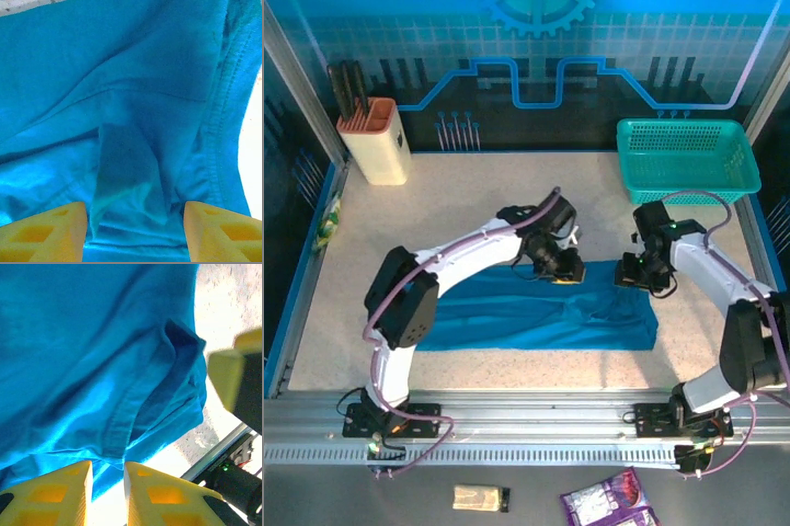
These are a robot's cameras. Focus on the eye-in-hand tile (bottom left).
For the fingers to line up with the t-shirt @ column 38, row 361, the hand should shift 5.1 centimetres left.
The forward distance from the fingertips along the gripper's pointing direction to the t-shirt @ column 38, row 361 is 8.0 centimetres.
